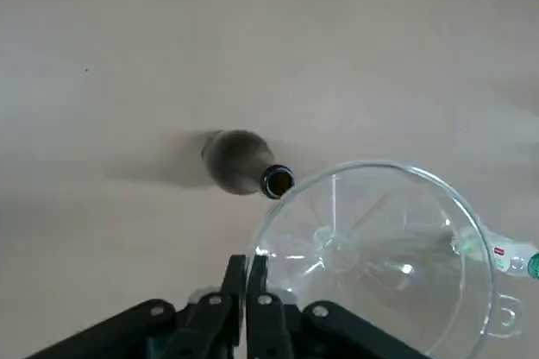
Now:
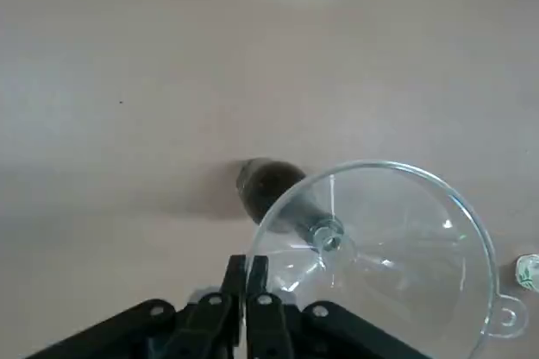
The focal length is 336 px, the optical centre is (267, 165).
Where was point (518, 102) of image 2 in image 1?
[461, 88]
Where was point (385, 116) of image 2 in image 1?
[343, 96]
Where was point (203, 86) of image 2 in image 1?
[171, 59]
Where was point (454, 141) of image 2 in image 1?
[404, 122]
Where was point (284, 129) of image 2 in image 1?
[248, 103]
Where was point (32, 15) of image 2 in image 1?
out of view
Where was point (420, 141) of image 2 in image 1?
[374, 120]
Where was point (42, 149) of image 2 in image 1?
[5, 114]
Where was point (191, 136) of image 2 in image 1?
[158, 107]
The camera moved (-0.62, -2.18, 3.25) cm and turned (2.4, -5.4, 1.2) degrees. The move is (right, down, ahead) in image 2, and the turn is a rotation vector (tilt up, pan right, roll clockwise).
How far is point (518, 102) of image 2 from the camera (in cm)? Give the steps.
In image 1: (461, 88)
Lens distortion: small
Corrected for the turn = (461, 88) rotated by (-2.4, 5.4, -1.2) degrees = (502, 94)
Disparity in x = 502 - 518 = -16 px
Pixels from centre = 502 - 267 = 235 px
Depth = (focal length × move right - pixels from centre × move ahead) / disparity = (336 × (-0.62) - 235 × 3.25) / (-16) = (-208.32 - 763.75) / (-16) = -972.07 / (-16) = 60.8 cm
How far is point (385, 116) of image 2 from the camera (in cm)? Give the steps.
In image 1: (343, 96)
Lens distortion: small
Corrected for the turn = (343, 96) rotated by (-2.4, 5.4, -1.2) degrees = (375, 107)
Disparity in x = 375 - 385 = -10 px
Pixels from centre = 375 - 267 = 108 px
Depth = (focal length × move right - pixels from centre × move ahead) / disparity = (336 × (-0.62) - 108 × 3.25) / (-10) = (-208.32 - 351) / (-10) = -559.32 / (-10) = 55.9 cm
